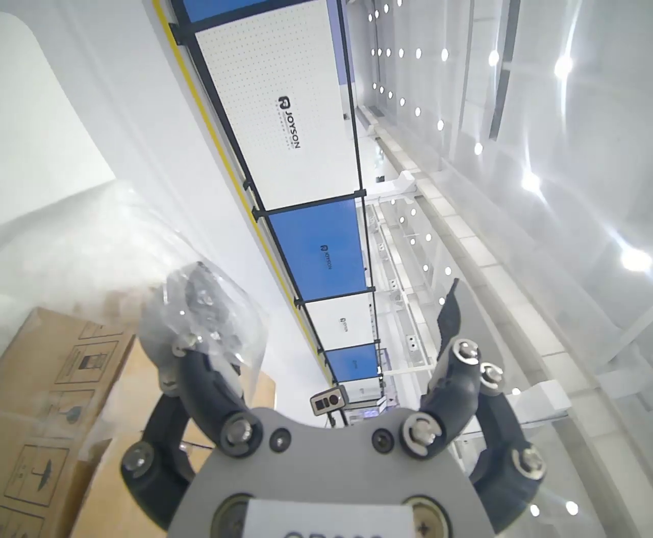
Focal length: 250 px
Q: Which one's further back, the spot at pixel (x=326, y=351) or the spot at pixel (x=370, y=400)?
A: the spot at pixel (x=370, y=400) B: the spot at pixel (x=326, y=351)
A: A
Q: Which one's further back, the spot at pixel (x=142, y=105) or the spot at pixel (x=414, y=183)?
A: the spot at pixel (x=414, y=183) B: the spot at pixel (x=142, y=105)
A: A
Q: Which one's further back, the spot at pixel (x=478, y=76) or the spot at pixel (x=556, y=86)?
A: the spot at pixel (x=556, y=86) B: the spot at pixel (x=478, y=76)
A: B
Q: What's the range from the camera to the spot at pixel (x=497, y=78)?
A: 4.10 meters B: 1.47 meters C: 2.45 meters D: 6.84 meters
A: A
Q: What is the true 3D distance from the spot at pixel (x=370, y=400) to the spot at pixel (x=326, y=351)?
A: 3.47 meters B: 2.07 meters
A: B
